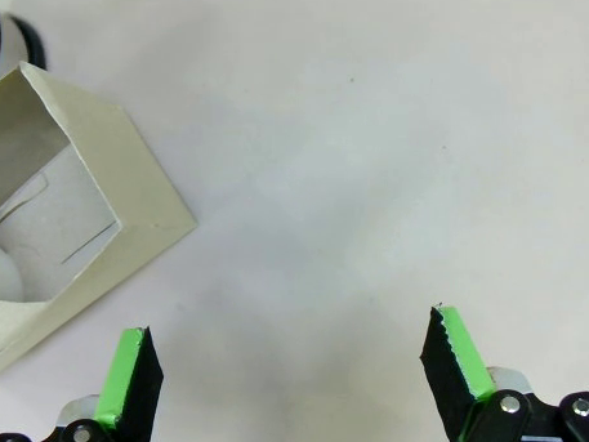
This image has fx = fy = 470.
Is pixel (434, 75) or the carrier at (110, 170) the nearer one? the carrier at (110, 170)
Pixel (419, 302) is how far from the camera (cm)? roughly 23cm
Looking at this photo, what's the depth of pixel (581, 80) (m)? roughly 0.23m
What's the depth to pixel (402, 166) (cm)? roughly 24cm
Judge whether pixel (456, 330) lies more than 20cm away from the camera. no
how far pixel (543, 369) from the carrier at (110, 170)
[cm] roughly 24cm
